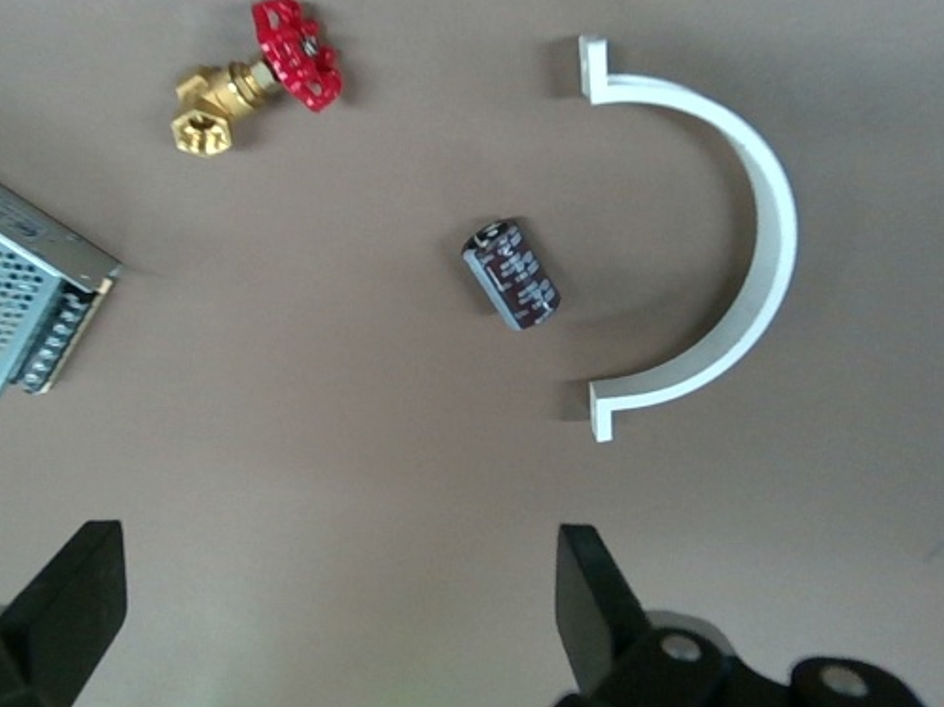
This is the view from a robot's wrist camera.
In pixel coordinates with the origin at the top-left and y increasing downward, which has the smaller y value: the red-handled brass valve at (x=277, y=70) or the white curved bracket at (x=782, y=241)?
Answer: the red-handled brass valve
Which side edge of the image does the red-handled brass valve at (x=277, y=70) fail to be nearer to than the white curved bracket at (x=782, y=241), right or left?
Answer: right
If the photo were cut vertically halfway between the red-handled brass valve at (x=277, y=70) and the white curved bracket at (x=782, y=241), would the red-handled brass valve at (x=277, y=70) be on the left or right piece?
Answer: left
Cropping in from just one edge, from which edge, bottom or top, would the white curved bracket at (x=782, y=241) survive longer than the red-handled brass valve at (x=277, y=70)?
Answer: top
